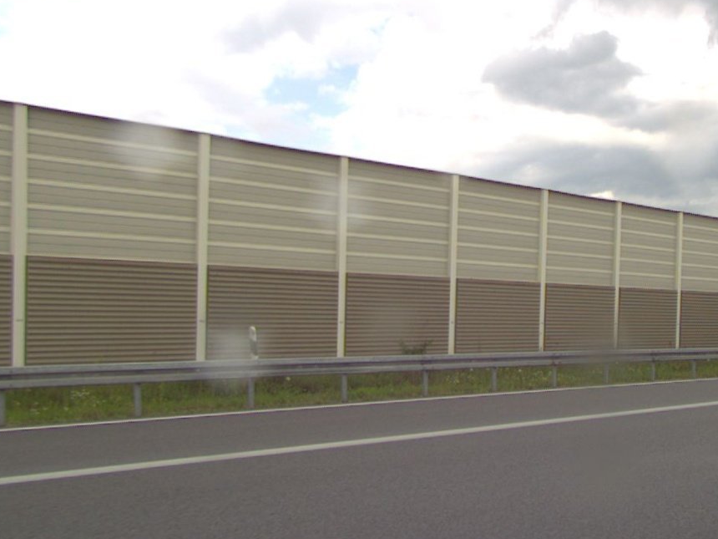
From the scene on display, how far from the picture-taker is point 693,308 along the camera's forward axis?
31.9m

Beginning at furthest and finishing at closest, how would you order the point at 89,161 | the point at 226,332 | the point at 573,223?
the point at 573,223 > the point at 226,332 > the point at 89,161

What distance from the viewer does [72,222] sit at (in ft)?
60.9

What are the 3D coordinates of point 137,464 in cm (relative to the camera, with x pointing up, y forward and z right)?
(-190, 854, -223)

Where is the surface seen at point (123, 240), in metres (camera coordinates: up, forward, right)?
(0.61, 19.13, -5.22)

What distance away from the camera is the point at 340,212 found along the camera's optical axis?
22406mm

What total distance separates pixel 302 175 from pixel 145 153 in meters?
4.12

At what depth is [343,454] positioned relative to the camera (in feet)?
29.5

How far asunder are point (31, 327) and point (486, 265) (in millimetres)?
13330

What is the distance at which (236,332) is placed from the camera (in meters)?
20.5

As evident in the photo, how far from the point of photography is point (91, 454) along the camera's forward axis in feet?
30.2

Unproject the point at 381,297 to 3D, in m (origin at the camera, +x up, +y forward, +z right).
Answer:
(-0.74, 23.08, 0.68)

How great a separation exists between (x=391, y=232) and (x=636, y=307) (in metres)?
11.4

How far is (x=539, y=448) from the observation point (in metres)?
9.32

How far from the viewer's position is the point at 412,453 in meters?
9.03

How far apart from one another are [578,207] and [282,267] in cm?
1190

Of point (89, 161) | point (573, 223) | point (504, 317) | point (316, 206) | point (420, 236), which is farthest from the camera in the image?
point (573, 223)

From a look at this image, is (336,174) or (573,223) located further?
(573,223)

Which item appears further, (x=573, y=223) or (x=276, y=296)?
(x=573, y=223)

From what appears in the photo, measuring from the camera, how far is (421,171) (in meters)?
24.2

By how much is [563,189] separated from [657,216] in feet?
18.1

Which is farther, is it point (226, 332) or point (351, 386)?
point (226, 332)

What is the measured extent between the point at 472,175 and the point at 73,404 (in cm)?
1412
